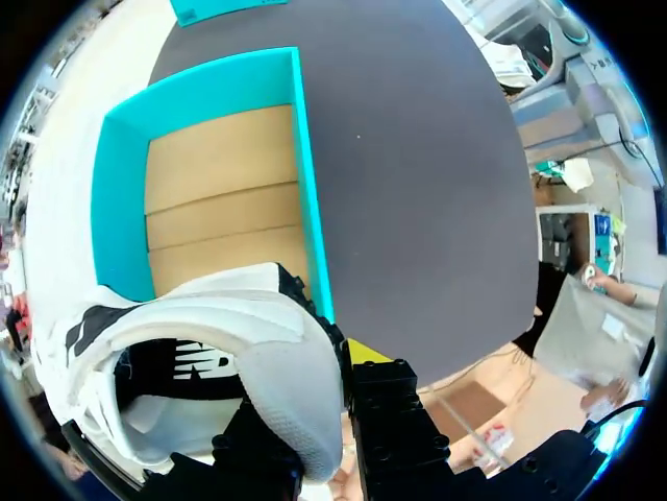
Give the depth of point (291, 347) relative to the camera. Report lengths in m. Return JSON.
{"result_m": 0.074}
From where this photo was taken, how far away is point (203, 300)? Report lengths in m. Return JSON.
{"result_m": 0.080}
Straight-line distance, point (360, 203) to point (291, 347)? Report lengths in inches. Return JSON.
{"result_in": 11.8}
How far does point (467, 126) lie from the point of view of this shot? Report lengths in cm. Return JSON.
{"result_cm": 36.7}
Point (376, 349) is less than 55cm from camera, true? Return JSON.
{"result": true}
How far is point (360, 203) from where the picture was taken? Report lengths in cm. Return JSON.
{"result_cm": 34.3}
